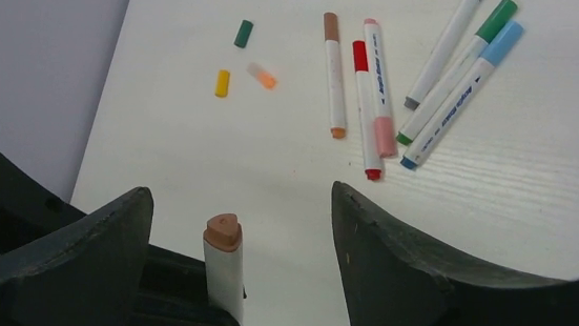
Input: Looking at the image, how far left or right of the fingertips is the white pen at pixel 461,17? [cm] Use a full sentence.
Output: Measured sideways from the fingers, the position of the white pen at pixel 461,17 is 15.8 cm to the right.
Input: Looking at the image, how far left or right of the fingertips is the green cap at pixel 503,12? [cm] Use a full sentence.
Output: Measured sideways from the fingers, the position of the green cap at pixel 503,12 is 17.7 cm to the right.
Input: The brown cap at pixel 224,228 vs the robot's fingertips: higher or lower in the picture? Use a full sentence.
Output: The brown cap at pixel 224,228 is lower in the picture.
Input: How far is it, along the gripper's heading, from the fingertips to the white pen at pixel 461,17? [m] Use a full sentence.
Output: Depth-wise, along the approach, the white pen at pixel 461,17 lies in front of the fingers by 0.182 m.
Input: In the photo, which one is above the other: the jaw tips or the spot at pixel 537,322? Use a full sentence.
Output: In the photo, the jaw tips are above the spot at pixel 537,322.
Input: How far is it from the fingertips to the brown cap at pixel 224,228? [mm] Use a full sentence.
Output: Right now, the brown cap at pixel 224,228 is 21 mm from the gripper tips.
